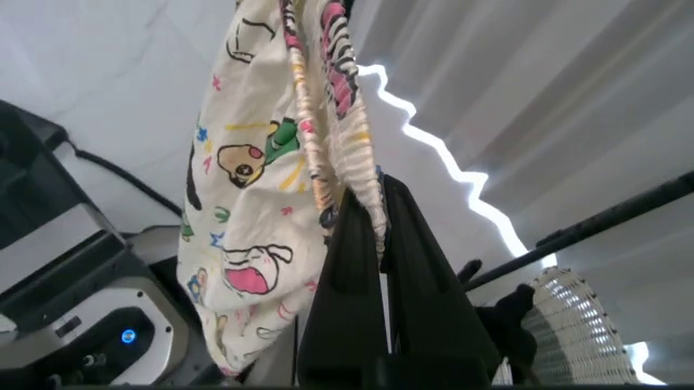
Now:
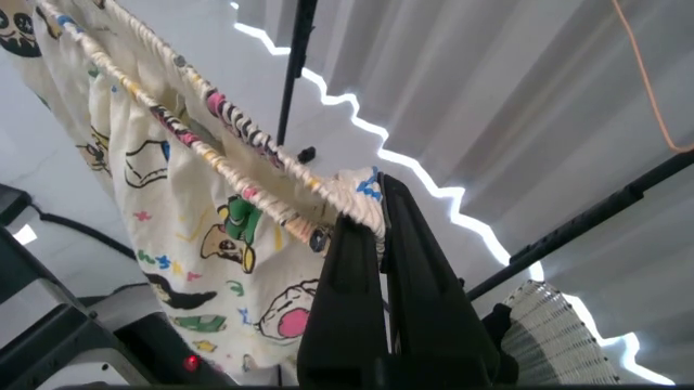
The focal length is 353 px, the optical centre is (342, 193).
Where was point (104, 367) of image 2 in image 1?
[139, 294]
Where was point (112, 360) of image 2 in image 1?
[146, 288]
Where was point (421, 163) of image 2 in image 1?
[446, 143]
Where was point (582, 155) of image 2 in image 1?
[625, 147]
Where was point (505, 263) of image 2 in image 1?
[525, 251]
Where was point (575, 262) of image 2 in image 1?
[597, 257]
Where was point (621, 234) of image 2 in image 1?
[653, 233]
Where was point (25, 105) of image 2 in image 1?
[64, 42]
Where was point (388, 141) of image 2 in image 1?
[415, 117]
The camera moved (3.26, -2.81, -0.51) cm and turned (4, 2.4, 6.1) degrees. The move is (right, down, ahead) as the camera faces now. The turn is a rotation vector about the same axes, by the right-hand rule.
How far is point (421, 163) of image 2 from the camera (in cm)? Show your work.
Match in image 1: (446, 143)
Lens distortion: small
Without the rotation = (446, 143) rotated by (-4, -2.4, -6.1) degrees = (425, 159)
Shift in x = 425 − 421 = 4 px, too small to triangulate
Estimated depth ≈ 139.5 cm
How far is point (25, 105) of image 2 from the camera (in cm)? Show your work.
Match in image 1: (64, 42)
Lens distortion: small
Without the rotation = (64, 42) rotated by (-4, -2.4, -6.1) degrees = (33, 97)
Shift in x = 33 − 25 = 8 px, too small to triangulate
Estimated depth ≈ 115.3 cm
